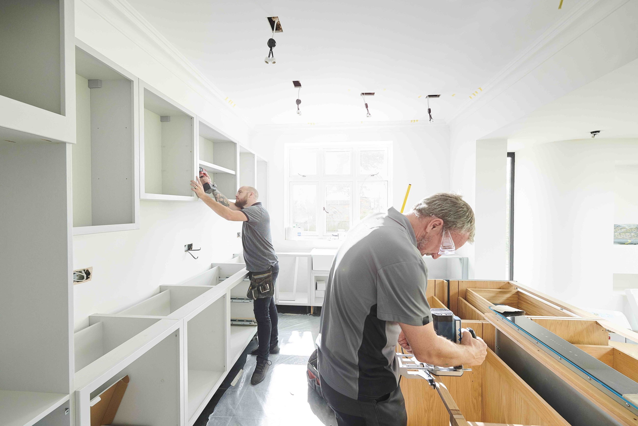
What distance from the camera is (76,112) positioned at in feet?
4.54

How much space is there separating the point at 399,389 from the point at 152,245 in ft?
6.20

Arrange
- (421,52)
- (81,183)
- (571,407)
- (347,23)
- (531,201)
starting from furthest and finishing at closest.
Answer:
(531,201) > (421,52) > (347,23) > (81,183) > (571,407)

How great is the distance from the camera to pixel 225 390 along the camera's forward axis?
2.17 metres

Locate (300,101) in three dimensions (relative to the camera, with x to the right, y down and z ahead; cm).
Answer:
(-20, -123, 307)

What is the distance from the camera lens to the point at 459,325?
1248mm

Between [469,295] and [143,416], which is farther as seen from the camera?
[469,295]

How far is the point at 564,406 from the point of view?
1227 millimetres

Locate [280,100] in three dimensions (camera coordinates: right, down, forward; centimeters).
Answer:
(-44, -130, 322)

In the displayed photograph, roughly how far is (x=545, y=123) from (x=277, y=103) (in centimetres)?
275

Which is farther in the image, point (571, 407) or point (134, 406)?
point (134, 406)

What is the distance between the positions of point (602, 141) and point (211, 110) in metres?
4.67

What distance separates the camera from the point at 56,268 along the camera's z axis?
2.61 ft

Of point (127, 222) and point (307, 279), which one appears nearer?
point (127, 222)

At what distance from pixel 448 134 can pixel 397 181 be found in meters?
1.00

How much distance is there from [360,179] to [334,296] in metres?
3.61

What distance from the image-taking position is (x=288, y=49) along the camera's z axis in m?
2.18

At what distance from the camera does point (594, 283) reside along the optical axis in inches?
135

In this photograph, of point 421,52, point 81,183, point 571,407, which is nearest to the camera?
point 571,407

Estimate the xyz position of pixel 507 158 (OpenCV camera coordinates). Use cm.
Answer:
(262, -76, 387)

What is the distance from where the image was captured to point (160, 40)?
2023 millimetres

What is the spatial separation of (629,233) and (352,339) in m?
4.57

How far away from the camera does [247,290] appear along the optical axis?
2.95 meters
